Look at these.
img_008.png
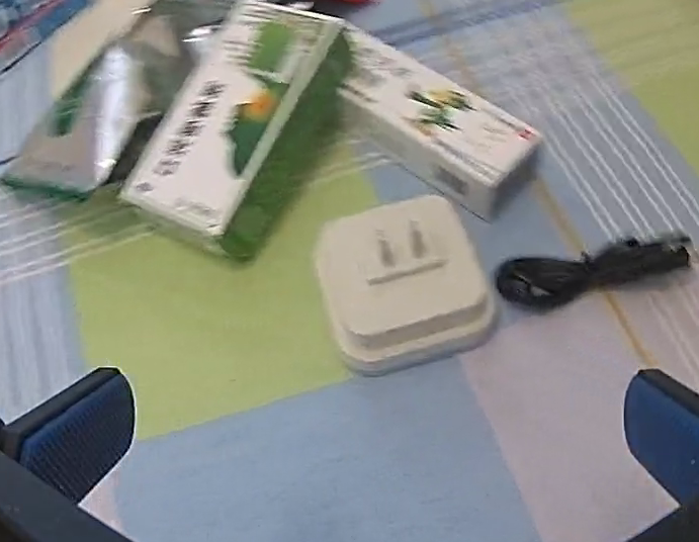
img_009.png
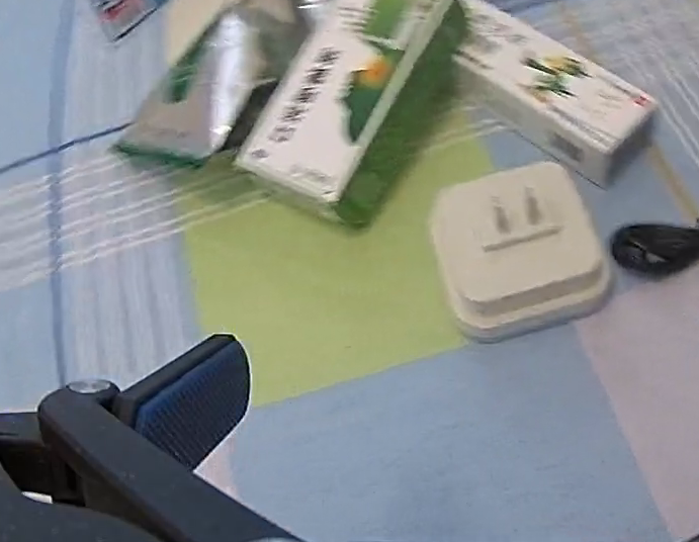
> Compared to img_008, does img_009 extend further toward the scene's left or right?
left
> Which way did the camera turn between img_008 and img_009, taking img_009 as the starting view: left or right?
right
